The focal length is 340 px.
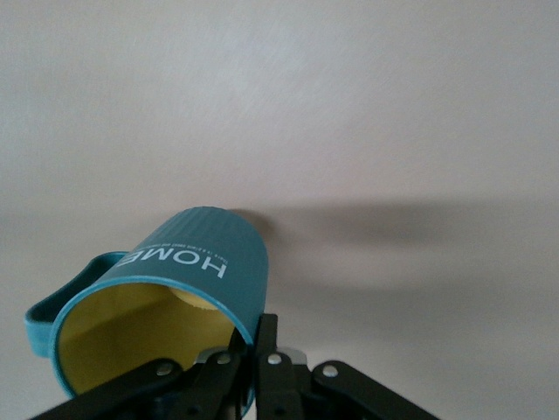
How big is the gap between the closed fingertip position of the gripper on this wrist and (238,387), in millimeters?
49

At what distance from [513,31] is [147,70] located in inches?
9.35

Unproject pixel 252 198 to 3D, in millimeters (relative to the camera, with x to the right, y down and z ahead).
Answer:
(-21, -10, 247)

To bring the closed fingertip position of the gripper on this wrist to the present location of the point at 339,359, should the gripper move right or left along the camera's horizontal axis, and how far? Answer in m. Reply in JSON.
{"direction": "right", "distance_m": 0.056}

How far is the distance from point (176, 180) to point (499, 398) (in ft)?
0.963

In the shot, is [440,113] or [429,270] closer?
[440,113]

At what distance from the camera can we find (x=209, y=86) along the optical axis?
0.234 m

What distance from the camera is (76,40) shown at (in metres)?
0.238

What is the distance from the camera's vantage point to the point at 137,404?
0.097 meters

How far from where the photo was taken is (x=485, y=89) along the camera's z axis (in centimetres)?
21.2

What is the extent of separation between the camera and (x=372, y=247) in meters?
0.244

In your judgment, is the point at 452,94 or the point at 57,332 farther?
the point at 452,94

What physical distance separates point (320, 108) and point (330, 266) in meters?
0.112

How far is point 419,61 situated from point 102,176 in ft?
0.787

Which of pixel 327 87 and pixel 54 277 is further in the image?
pixel 54 277

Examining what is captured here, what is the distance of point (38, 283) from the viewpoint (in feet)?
0.940

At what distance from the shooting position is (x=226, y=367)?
0.113 metres

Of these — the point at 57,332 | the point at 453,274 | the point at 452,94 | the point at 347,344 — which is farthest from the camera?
the point at 347,344

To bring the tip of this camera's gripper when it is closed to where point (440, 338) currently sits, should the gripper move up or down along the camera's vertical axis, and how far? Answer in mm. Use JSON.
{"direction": "down", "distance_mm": 35}

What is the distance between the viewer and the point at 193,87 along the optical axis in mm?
236

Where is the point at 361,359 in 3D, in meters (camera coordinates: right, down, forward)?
(0.062, 0.115, 0.262)

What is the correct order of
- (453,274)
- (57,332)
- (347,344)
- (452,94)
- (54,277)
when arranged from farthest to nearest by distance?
1. (54,277)
2. (347,344)
3. (453,274)
4. (452,94)
5. (57,332)

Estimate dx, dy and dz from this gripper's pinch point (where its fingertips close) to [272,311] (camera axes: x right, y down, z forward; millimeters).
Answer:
(4, 18, 100)

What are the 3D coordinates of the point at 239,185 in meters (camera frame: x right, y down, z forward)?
(-0.031, -0.019, 0.247)

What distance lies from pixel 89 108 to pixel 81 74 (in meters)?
0.023

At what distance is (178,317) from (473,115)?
0.746ft

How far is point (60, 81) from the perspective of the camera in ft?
0.809
